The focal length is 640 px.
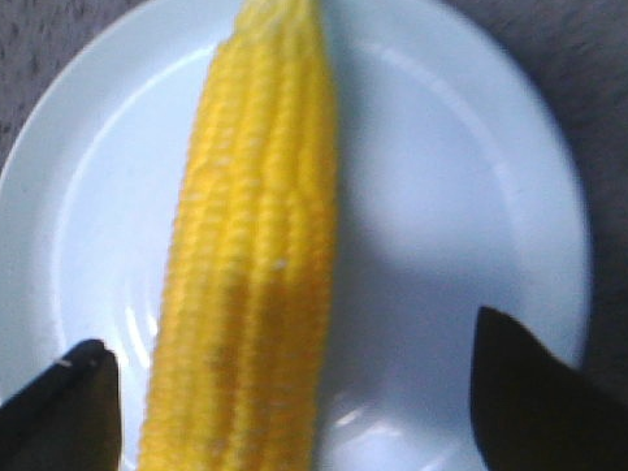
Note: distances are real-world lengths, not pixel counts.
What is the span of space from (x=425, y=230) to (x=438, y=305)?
2.2 cm

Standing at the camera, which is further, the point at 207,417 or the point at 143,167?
the point at 143,167

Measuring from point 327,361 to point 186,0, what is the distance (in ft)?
0.39

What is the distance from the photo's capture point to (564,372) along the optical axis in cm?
9.7

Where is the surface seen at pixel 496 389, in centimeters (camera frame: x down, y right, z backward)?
(2.5, 3.0, -10.9)

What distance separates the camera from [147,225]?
0.21m

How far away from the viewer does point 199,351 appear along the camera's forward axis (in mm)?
158

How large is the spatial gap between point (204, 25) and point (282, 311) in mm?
97

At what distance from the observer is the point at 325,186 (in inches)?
6.57

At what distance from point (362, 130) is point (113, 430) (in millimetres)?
118

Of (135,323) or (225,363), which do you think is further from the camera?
(135,323)

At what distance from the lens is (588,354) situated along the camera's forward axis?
7.60 inches

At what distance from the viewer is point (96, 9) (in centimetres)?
21.7

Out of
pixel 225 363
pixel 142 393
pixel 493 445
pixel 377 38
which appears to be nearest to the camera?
pixel 493 445

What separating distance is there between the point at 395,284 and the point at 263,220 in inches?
2.19

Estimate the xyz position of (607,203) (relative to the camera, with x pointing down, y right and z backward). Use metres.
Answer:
(-0.010, 0.086, -0.193)

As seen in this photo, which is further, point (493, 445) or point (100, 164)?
point (100, 164)

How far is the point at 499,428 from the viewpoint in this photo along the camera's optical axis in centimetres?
10.8

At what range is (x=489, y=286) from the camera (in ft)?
0.63

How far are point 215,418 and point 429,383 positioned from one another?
6.8 centimetres

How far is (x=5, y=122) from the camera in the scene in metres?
0.22

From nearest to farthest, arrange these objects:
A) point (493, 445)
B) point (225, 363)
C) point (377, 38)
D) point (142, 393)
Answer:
point (493, 445) < point (225, 363) < point (377, 38) < point (142, 393)

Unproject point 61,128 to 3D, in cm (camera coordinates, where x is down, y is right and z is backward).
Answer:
(-3.5, -8.3, -20.6)
